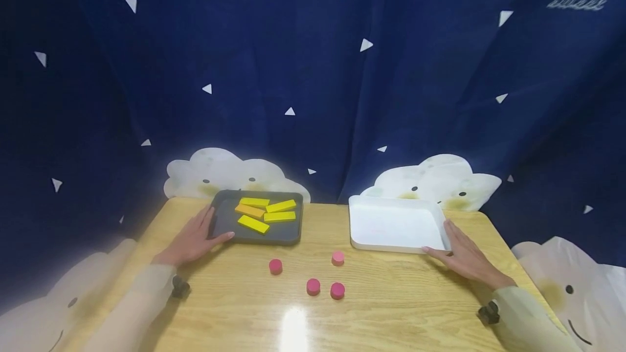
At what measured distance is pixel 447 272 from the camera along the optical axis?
0.567 meters

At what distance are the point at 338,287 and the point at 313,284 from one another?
0.179 ft

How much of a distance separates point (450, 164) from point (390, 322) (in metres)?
0.440

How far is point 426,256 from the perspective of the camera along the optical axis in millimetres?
593

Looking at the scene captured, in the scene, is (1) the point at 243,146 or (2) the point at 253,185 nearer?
(1) the point at 243,146

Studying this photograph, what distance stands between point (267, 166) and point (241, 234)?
219mm

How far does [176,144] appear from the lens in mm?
616

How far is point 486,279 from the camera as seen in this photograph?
47.0 centimetres

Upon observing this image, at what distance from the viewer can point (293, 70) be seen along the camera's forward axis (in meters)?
0.465

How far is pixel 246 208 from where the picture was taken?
0.691m

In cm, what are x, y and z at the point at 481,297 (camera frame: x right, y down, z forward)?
(37.6, 29.9, 51.5)

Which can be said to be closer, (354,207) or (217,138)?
(217,138)

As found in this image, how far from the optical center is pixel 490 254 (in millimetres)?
608

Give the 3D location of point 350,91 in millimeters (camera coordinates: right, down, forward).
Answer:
(84, -195, 489)

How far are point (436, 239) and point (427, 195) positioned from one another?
0.459 feet

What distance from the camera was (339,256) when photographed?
0.569 meters

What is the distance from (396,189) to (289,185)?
31.7 cm

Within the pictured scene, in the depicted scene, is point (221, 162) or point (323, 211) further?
point (323, 211)

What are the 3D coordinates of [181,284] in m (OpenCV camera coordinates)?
(-0.264, 0.248, 0.480)

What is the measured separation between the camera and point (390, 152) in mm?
604

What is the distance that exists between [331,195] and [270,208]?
0.189 meters
